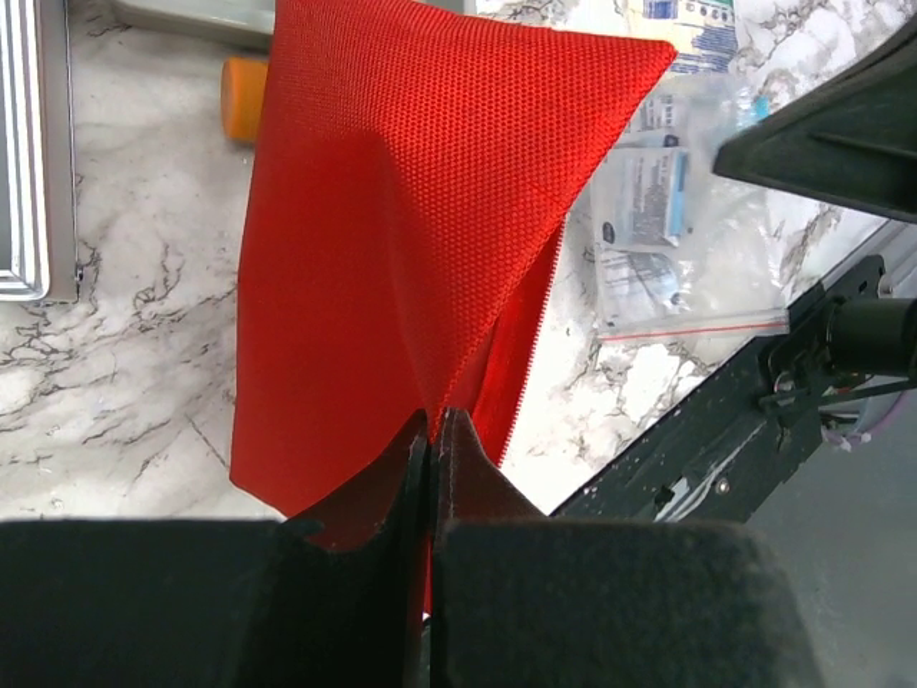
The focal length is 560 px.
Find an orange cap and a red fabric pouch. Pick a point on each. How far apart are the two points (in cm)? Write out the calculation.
Orange cap: at (244, 75), depth ≈ 19.6 cm
Red fabric pouch: at (431, 142), depth ≈ 11.5 cm
Gap in the image plane ≈ 8.9 cm
Depth gap = 19.6 - 11.5 = 8.1 cm
Distance = sqrt(gap in the image plane^2 + depth gap^2) = sqrt(8.9^2 + 8.1^2) = 12.0 cm
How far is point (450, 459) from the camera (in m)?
0.104
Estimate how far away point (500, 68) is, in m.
0.110
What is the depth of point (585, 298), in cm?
33.3
